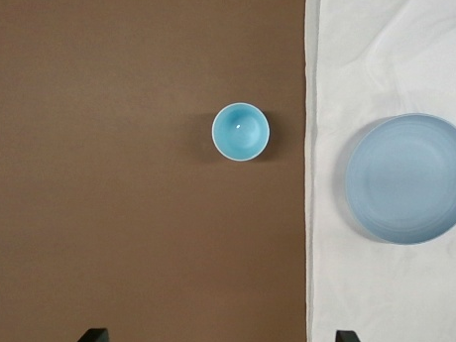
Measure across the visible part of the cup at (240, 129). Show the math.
Physical size ≈ 8.3 cm
Endpoints: (240, 103), (240, 161)
Size in the image = 161 - 103 = 58 px
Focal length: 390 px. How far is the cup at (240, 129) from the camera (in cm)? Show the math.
Depth = focal length × physical size / size in the image = 390 × 8.3 / 58 = 55.8 cm
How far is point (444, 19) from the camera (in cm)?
54.8
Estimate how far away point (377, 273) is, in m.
0.62
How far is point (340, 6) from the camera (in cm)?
55.1
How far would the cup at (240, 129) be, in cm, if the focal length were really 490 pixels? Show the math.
Depth = focal length × physical size / size in the image = 490 × 8.3 / 58 = 70.1 cm
